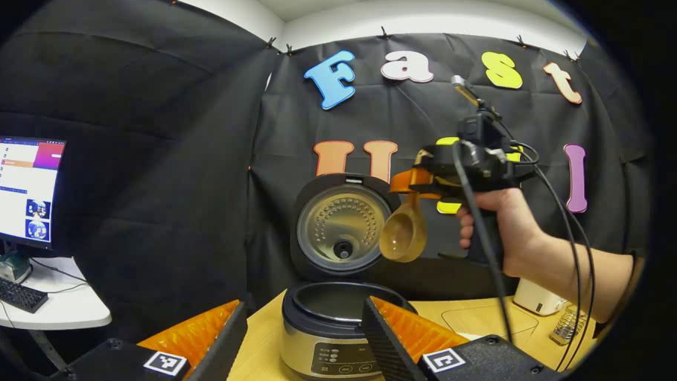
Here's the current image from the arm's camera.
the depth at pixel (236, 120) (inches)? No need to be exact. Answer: 36
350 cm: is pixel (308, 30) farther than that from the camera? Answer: Nope
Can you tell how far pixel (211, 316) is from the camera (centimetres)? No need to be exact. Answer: 10
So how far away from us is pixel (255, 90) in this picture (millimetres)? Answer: 1009
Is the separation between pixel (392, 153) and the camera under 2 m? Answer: Yep
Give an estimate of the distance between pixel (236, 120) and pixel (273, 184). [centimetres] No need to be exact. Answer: 37
